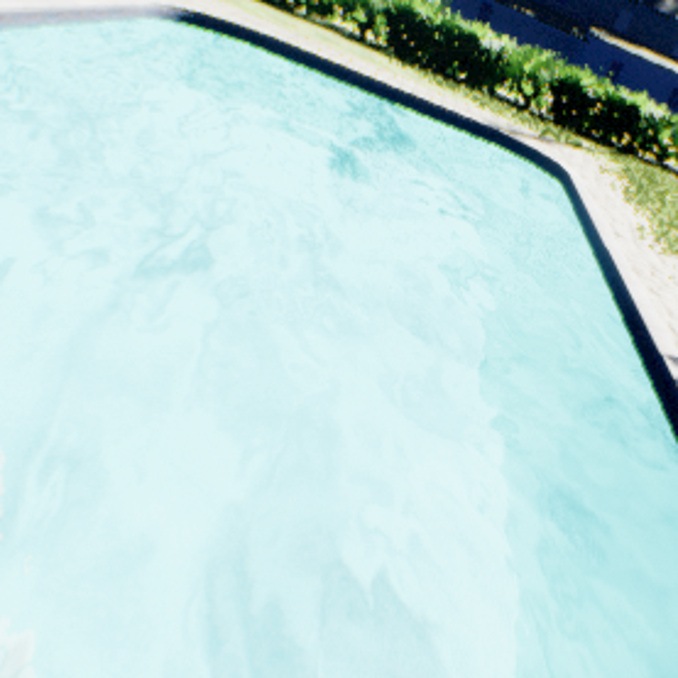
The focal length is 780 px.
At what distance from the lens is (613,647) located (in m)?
7.33

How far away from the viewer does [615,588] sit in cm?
779

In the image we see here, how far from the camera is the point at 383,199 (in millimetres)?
21053

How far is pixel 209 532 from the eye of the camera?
737 cm

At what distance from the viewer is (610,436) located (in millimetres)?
9407

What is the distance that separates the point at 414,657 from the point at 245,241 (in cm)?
985

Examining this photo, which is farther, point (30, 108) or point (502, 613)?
point (30, 108)

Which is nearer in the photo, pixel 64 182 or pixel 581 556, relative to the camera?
pixel 581 556

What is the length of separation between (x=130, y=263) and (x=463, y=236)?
1074 centimetres

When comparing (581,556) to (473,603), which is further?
(581,556)

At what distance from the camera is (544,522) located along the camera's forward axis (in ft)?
29.8

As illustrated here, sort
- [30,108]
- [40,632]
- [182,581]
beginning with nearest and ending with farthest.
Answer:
[40,632] → [182,581] → [30,108]

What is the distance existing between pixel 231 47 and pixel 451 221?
682 centimetres

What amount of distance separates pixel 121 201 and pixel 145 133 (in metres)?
5.68

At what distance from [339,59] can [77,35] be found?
7.33 meters

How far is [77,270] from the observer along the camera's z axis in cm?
1162

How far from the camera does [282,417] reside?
9.59 metres

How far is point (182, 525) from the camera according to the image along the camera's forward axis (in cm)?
737

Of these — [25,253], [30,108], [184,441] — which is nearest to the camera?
[184,441]

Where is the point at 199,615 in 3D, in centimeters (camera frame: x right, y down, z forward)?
(-102, 215, 644)

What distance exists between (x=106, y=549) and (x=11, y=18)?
9.51 m

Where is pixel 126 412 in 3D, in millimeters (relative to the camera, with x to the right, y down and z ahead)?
(-2099, 760, 8767)

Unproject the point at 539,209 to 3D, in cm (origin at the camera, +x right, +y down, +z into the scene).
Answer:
(506, -326, 1896)
